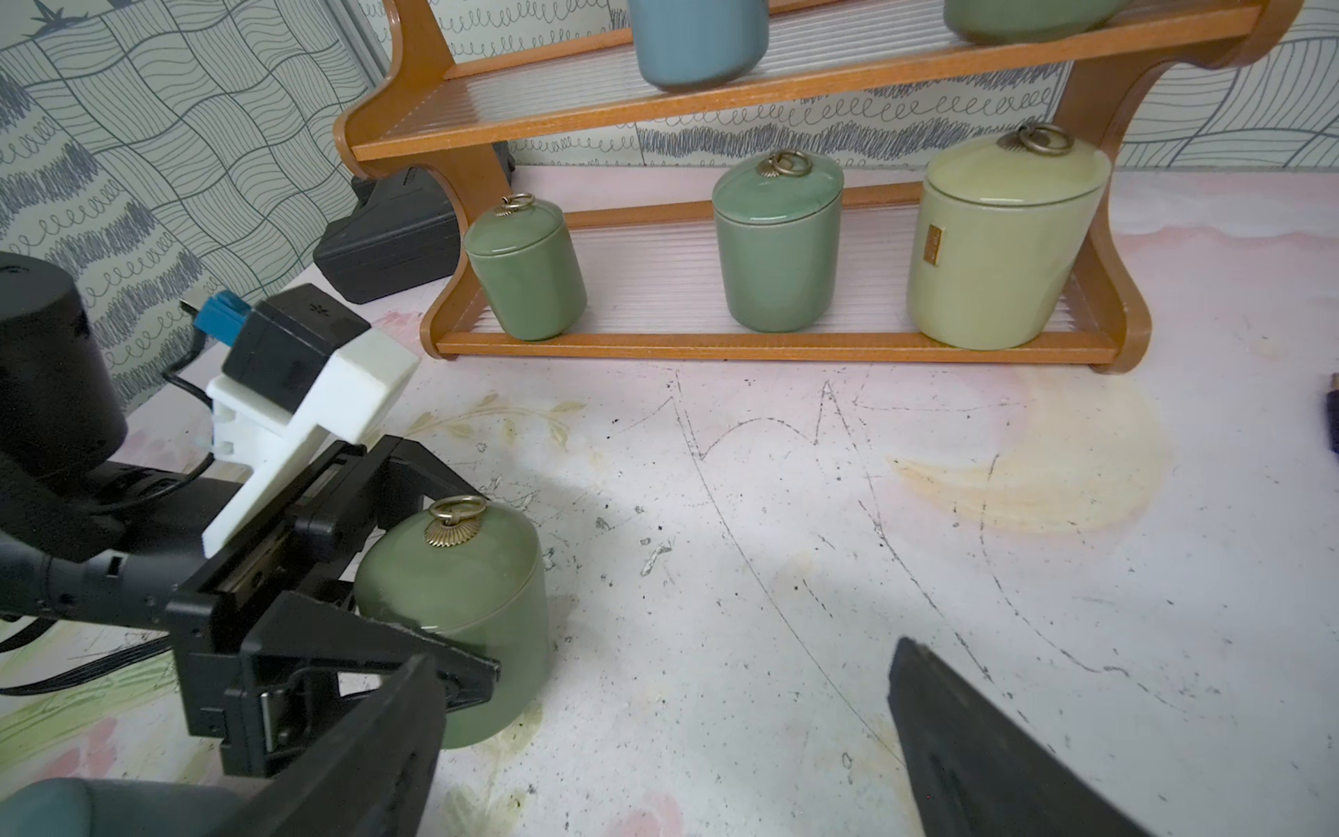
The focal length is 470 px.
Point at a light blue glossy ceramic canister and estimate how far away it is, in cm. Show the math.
Pixel: (699, 42)
Edges: (634, 45), (767, 45)
Size in the image = 767 - 634 = 133 px
Real size ≈ 7.0 cm
Distance from the camera = focal length × real size / size in the image = 470 × 7.0 / 133 = 24.7 cm
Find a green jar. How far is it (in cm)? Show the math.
Pixel: (778, 196)
Edges: (717, 241), (838, 241)
Size in the image = 838 - 717 = 121 px
Real size ≈ 7.4 cm
Distance from the camera = focal length × real size / size in the image = 470 × 7.4 / 121 = 28.7 cm
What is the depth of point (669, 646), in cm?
24.1
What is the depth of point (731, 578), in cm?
25.5
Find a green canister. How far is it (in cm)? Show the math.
Pixel: (448, 577)
Edges: (413, 515), (529, 703)
Size in the image = √((529 - 413)² + (703 - 515)²) = 221 px
Real size ≈ 9.2 cm
Distance from the camera = focal length × real size / size in the image = 470 × 9.2 / 221 = 19.6 cm
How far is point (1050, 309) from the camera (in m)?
0.263
